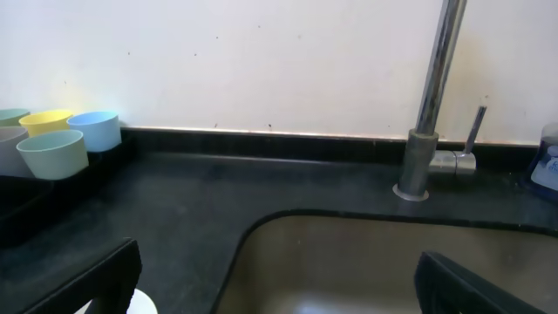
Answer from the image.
Question: Where, left or right, would the faucet be in a left-right mirrored copy of the picture? Return JSON.
Answer: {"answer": "left"}

Question: Taking the faucet as zero, is the gripper's sideways error toward the camera's right or left? Return JSON.
Answer: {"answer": "left"}

Question: If the shallow black plastic tray at (x=37, y=200) slid sideways at a constant speed, which way, right or left, would get it out of the photo sooner? Return JSON.
Answer: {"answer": "left"}

